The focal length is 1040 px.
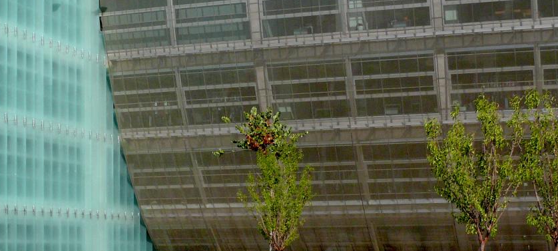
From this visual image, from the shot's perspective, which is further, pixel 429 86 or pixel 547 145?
pixel 429 86

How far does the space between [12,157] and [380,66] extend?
13668 mm

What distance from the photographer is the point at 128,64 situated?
40934mm

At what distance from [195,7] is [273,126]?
6.34 metres

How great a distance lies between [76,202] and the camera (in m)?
40.0

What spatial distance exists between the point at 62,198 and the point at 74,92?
4.15 meters

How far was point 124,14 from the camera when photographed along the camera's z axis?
40.3 m

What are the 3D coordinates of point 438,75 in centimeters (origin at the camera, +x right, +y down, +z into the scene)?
(572, -179, 3807)

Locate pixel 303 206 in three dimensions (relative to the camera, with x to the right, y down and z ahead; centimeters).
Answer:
(97, 319, 4091)

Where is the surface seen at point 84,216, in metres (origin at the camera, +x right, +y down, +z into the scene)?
(-7.62, 3.58, 40.36)

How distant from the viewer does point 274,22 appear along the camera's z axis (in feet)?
127

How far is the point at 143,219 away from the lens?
4399cm

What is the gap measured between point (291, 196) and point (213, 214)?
993 centimetres

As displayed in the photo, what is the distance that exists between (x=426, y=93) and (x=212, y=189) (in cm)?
967

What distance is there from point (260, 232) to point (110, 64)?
29.6ft

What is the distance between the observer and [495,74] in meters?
37.8

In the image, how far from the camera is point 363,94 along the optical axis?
128 feet

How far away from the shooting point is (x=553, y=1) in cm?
3685

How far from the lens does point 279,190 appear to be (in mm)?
33291

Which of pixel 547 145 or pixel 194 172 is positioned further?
pixel 194 172

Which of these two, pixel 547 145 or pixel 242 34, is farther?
pixel 242 34
